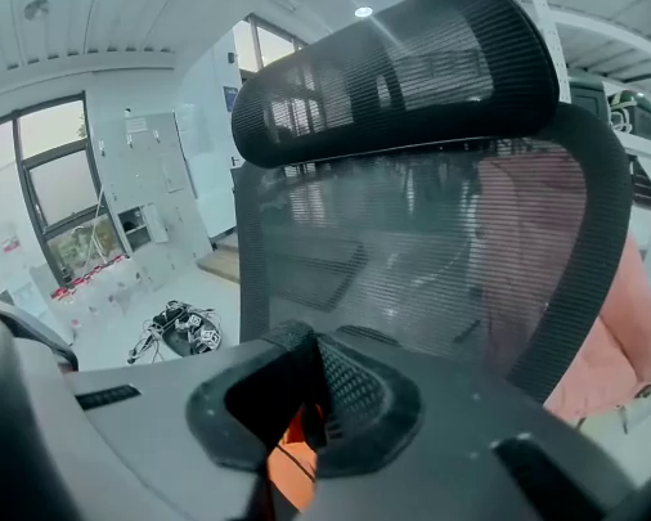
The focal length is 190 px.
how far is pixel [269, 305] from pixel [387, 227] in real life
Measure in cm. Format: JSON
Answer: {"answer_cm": 25.0}
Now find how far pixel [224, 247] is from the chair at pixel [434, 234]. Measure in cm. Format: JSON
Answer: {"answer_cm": 250.0}
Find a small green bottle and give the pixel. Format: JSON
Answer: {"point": null}
